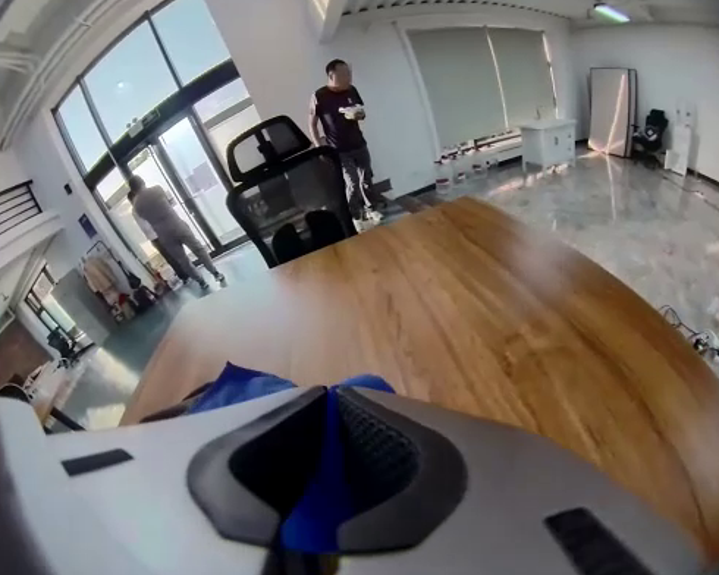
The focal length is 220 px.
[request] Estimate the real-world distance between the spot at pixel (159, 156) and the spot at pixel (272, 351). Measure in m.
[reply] around 4.391 m
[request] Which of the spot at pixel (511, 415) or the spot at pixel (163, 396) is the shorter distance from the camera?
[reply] the spot at pixel (511, 415)
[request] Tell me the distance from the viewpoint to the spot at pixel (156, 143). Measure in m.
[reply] around 2.302 m
